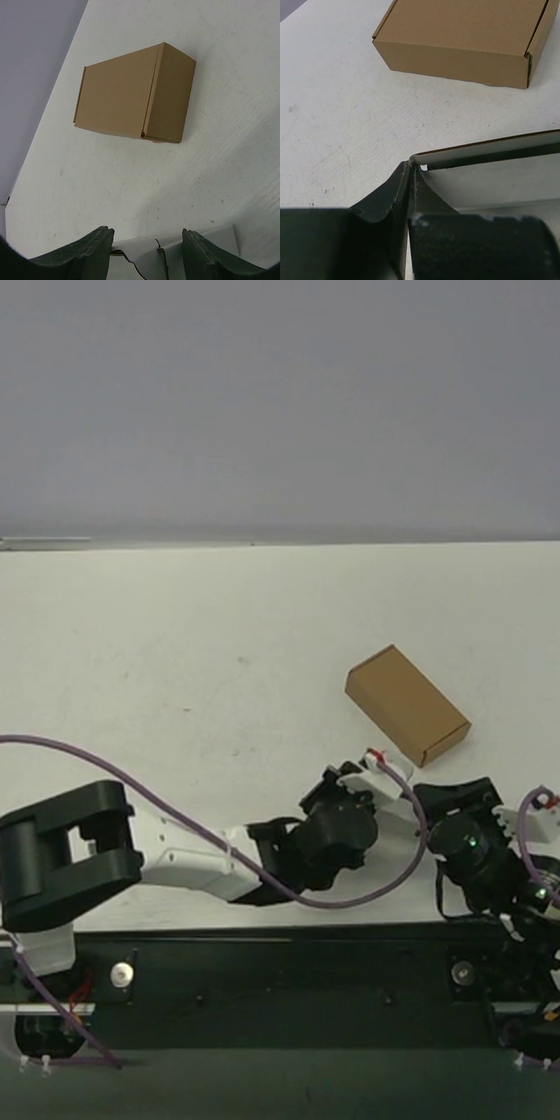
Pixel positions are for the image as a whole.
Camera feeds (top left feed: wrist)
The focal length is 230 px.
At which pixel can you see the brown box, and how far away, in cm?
[132,99], 23.7 cm

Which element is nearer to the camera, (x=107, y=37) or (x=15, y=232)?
(x=107, y=37)

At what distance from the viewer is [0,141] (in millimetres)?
753

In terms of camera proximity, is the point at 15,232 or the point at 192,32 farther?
the point at 15,232

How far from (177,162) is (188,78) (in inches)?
3.49

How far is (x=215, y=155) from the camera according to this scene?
0.207m

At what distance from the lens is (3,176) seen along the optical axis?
0.860 m

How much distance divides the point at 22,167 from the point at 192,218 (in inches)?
27.95

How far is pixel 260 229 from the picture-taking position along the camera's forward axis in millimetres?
167

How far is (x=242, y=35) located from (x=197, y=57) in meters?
0.050

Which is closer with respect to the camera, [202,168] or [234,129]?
[234,129]

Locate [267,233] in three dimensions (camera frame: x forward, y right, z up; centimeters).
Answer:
(16.3, 9.3, -6.8)

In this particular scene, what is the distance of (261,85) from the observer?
18.2cm

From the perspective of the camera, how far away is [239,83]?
0.648ft

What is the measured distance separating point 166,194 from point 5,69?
0.585 metres

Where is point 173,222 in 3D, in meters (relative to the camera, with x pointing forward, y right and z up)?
(0.235, 0.034, -0.085)

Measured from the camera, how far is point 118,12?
1.323 feet

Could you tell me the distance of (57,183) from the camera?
50.9 centimetres
